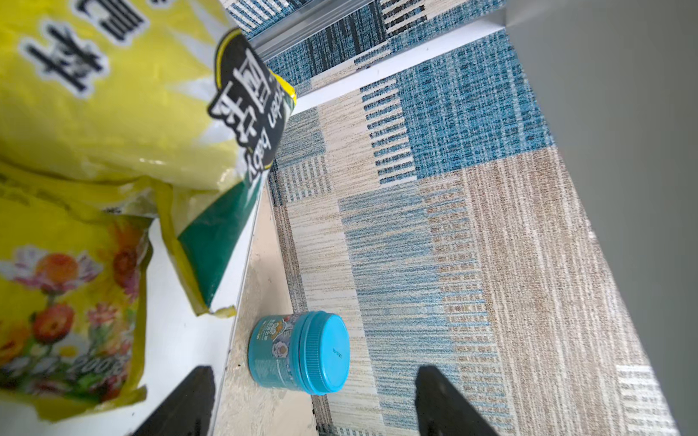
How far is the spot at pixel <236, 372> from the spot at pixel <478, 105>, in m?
Just about 0.490 m.
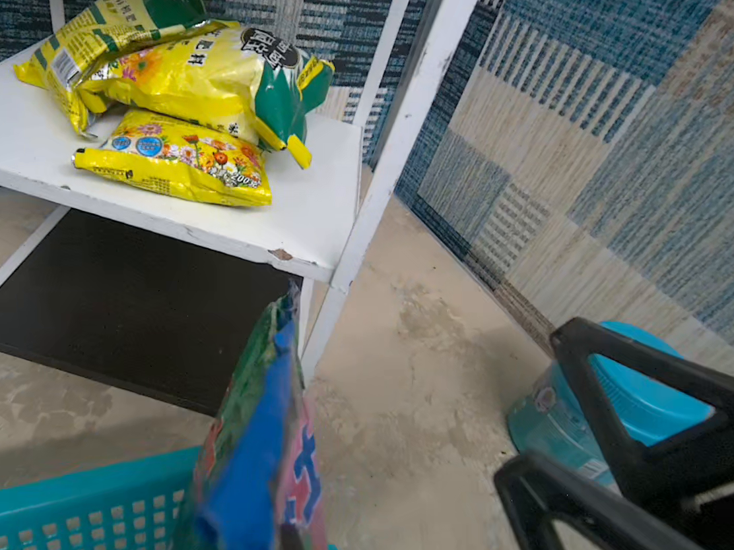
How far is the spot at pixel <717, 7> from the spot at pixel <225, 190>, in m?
Just about 0.487 m.
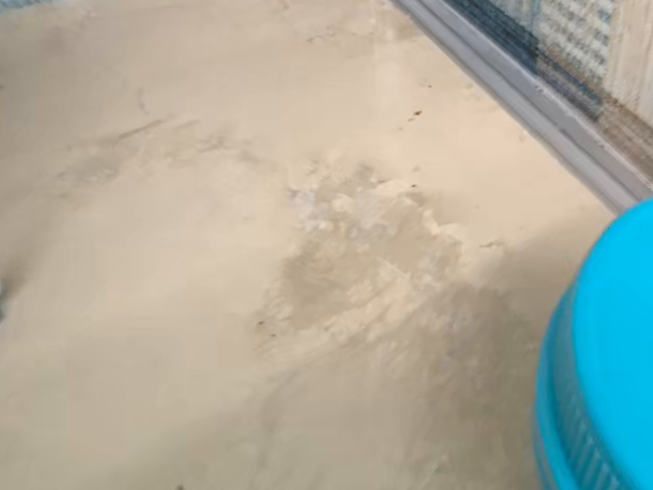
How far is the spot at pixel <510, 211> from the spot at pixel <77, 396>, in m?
Just about 0.189 m.
